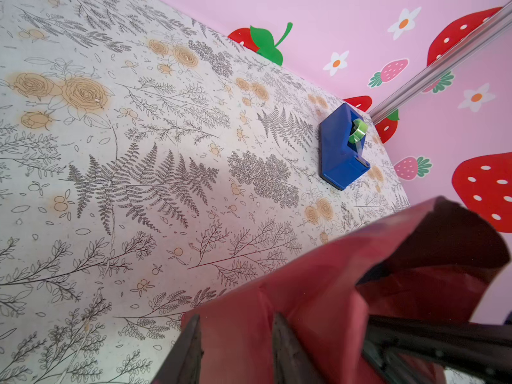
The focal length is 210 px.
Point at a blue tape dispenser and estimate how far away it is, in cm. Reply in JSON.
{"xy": [343, 125], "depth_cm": 40.8}
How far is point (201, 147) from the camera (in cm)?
28.8
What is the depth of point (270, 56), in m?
0.514
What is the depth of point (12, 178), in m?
0.175
